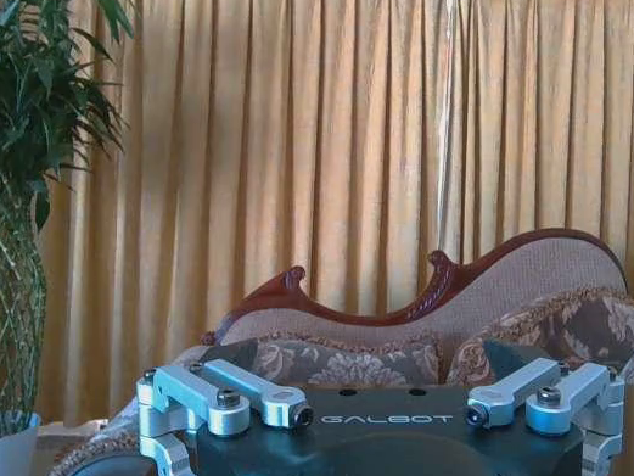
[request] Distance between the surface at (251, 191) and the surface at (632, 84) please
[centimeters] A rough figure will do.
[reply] 212
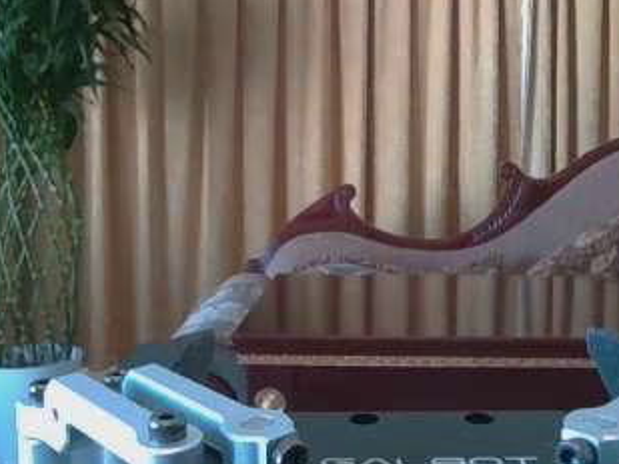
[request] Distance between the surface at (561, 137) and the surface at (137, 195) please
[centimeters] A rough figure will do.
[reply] 176
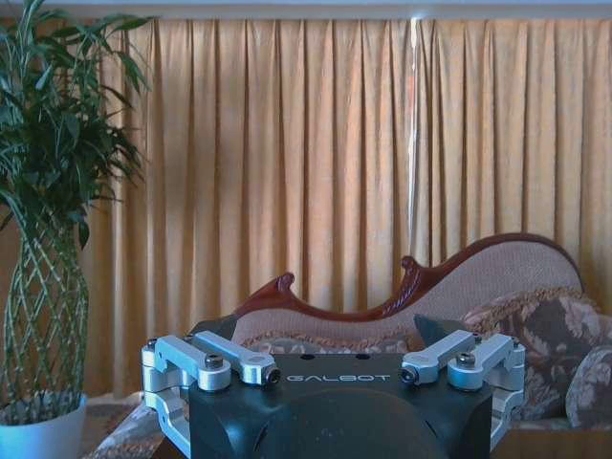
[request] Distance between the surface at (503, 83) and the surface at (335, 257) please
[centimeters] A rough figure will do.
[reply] 148
